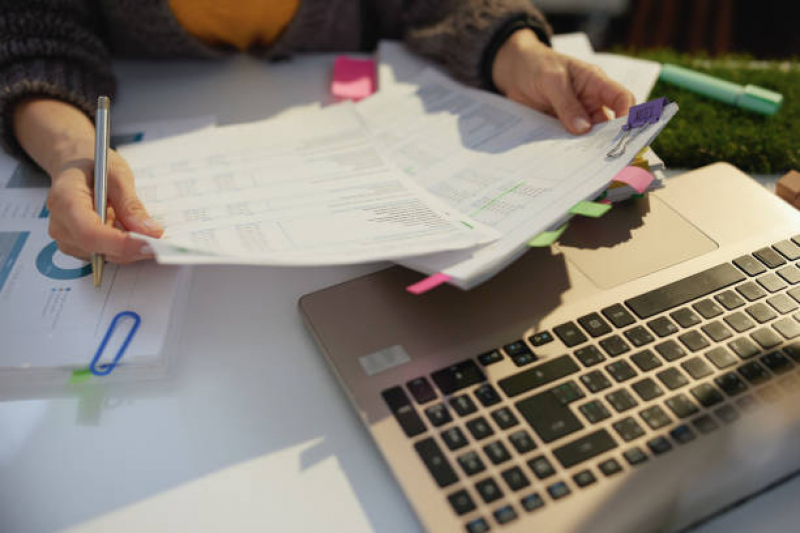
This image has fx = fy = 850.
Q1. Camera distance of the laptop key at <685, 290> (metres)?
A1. 0.554

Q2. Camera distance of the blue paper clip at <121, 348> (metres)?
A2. 0.539

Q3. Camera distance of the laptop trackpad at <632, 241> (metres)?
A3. 0.598

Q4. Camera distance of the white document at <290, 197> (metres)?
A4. 0.606

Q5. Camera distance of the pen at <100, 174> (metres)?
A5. 0.587

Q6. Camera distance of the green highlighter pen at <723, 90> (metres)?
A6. 0.778

